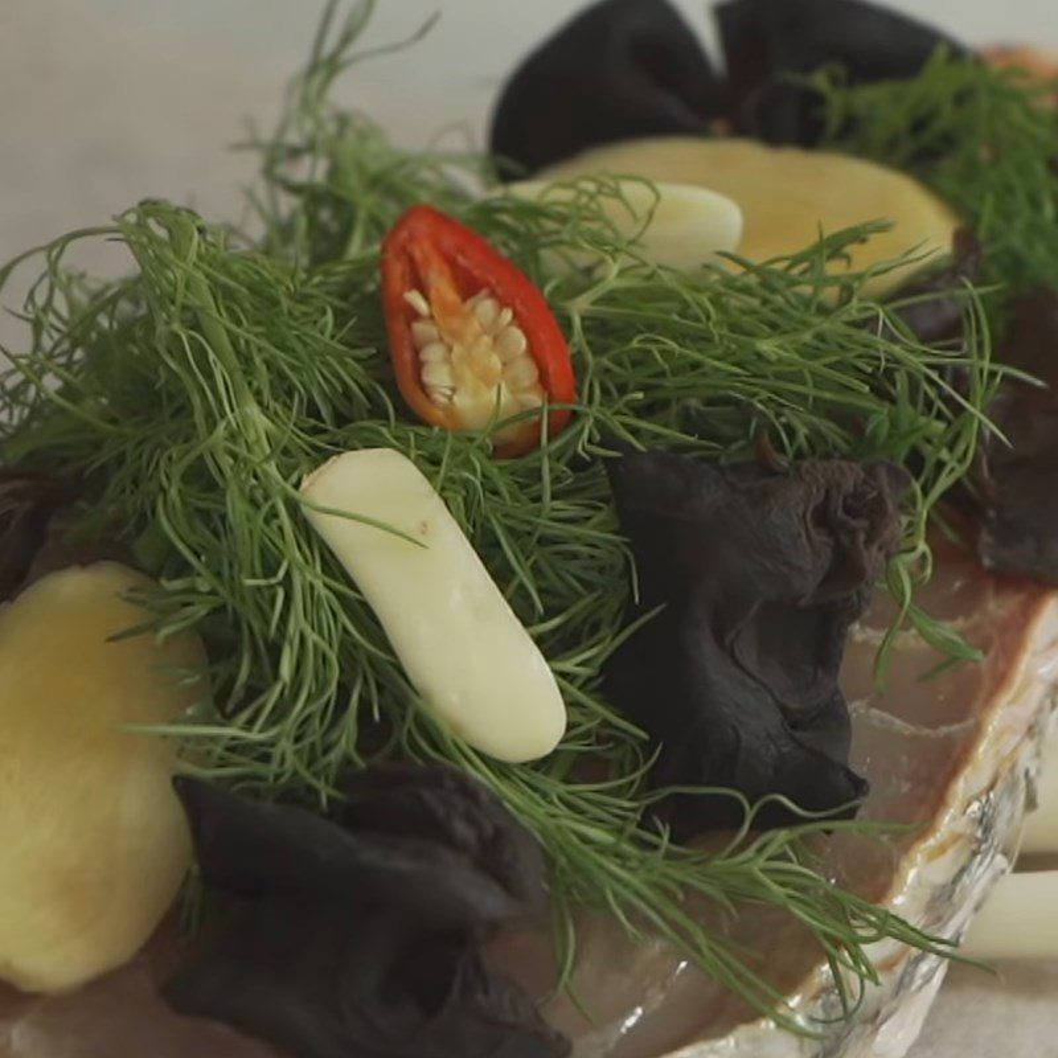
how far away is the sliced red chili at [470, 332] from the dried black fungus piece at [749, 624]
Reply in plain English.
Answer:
Roughly 0.044 metres in a straight line.
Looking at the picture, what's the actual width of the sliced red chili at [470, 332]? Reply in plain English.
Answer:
About 0.017 metres across.
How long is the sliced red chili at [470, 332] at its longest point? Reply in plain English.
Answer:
Best guess, 0.027 metres.
